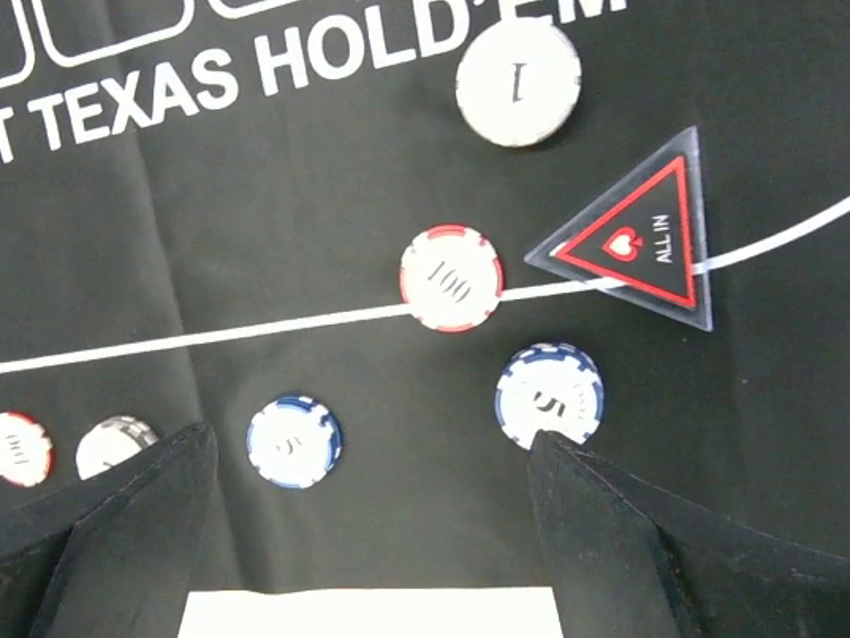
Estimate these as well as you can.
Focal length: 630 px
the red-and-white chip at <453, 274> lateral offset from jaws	1.2 in right
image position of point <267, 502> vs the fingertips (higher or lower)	lower
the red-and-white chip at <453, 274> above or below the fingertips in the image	above
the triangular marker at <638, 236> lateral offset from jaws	3.7 in right
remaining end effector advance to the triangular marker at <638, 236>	3.7 in
